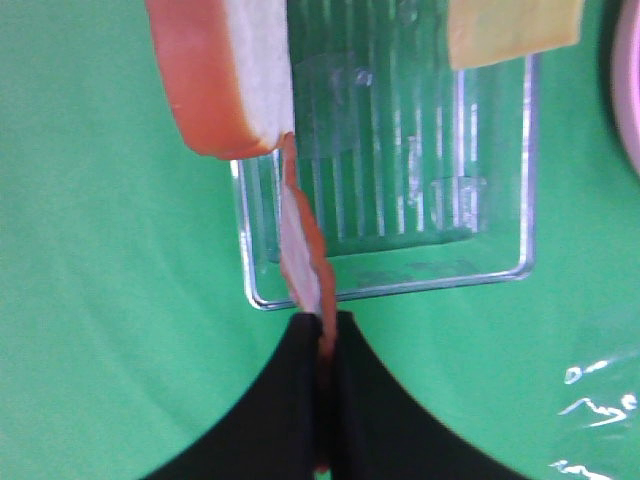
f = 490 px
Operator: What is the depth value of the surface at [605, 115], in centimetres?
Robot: 27.2
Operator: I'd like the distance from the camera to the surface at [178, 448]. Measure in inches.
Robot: 11.3
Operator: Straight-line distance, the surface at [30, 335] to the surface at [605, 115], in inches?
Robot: 13.1
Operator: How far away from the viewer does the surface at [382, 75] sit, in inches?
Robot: 10.0
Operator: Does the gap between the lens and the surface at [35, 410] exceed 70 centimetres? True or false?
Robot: False.
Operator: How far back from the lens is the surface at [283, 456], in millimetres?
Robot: 63
